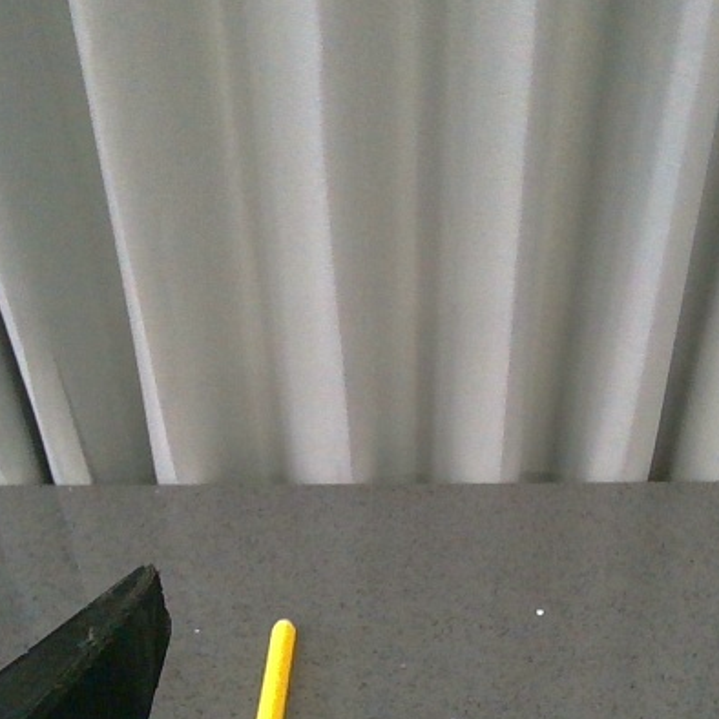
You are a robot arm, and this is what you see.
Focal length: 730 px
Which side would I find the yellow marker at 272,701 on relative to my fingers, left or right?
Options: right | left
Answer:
left
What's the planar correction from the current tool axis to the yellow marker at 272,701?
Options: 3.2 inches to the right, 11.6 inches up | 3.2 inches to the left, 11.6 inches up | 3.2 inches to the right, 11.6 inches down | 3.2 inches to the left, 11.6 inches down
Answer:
3.2 inches to the left, 11.6 inches down
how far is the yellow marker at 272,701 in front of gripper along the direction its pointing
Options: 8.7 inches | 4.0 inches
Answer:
8.7 inches
